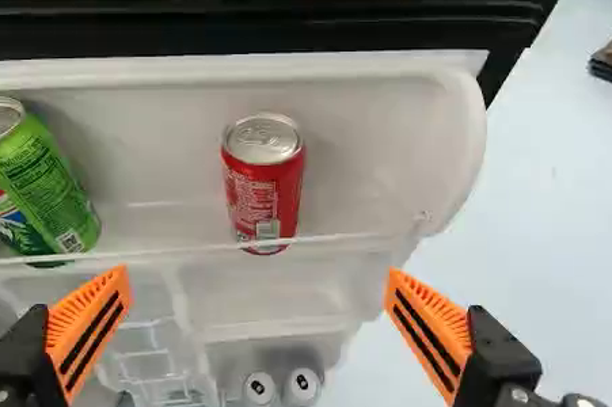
The true length of the red can, not its pixel size, is 9.0 centimeters.
Edge to edge, the red can spans 5.0 centimeters.
The image puts the red can at a depth of 20.6 centimeters.
